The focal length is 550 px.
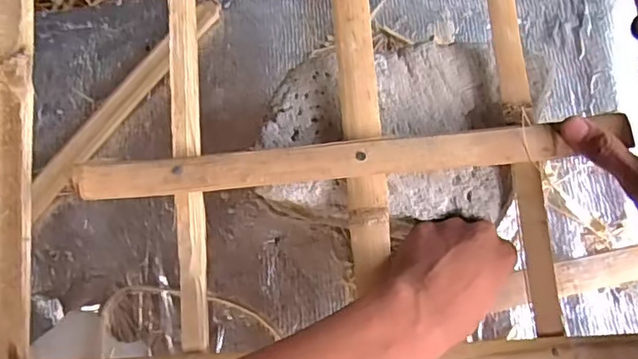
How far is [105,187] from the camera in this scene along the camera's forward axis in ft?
1.276

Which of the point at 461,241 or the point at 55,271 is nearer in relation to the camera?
the point at 461,241

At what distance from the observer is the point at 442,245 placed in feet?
1.199

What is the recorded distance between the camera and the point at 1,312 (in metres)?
0.408

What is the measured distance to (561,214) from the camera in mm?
462

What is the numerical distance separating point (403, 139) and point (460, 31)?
8.03 inches

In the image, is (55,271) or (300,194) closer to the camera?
(300,194)

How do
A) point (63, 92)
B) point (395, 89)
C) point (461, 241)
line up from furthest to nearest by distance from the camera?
1. point (63, 92)
2. point (395, 89)
3. point (461, 241)

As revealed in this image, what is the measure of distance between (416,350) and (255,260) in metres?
0.191

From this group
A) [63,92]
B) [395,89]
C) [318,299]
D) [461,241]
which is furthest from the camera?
[63,92]

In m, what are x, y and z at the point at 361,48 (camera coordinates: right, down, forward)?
(0.032, -0.096, 0.396)

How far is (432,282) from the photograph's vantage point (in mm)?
345

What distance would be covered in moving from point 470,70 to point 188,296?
0.262m

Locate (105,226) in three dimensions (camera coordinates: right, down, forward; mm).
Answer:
(-182, 40, 493)

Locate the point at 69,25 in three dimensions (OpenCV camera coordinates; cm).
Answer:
(-24.3, -15.2, 55.8)

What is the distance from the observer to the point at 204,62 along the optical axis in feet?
1.713

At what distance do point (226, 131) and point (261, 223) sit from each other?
9.0 centimetres

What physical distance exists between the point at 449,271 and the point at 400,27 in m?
0.274

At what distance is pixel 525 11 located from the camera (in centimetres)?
52.1

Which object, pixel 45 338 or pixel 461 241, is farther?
pixel 45 338

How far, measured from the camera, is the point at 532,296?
36.2cm

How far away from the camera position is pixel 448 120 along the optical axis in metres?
0.402

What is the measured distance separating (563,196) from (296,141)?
24.4 cm
